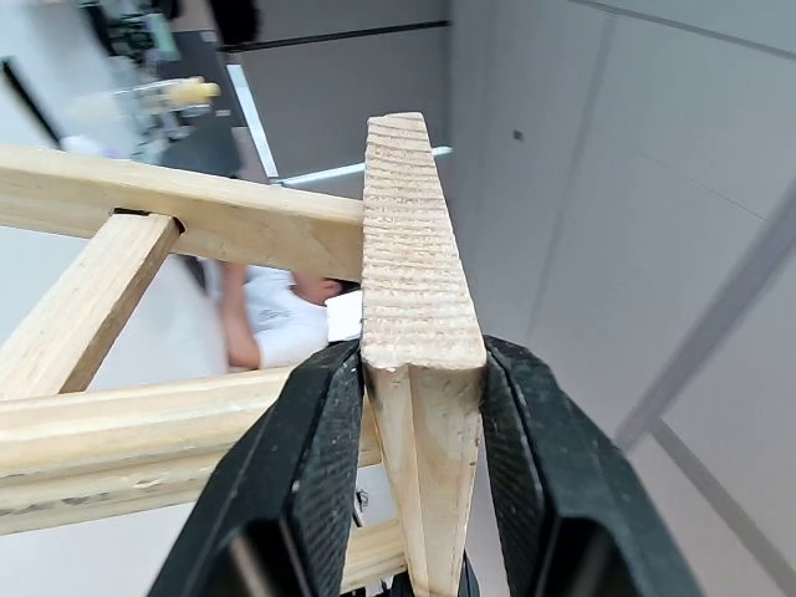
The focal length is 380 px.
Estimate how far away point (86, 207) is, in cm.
14.3
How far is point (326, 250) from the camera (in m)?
0.150
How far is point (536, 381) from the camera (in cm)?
7.2
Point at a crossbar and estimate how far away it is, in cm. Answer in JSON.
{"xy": [87, 311], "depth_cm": 11.3}
